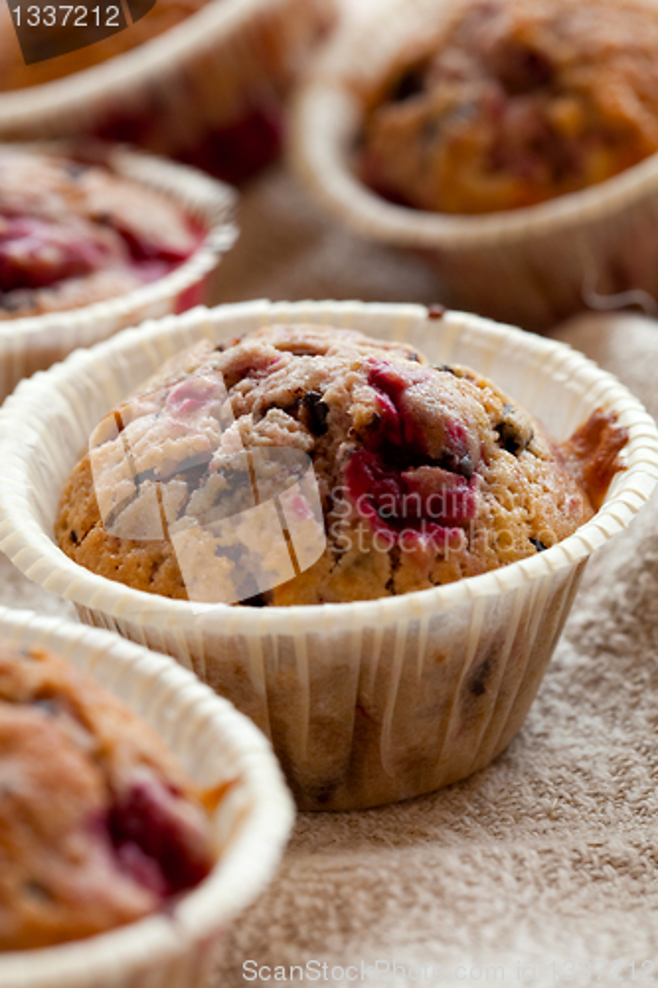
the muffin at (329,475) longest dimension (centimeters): 6.6
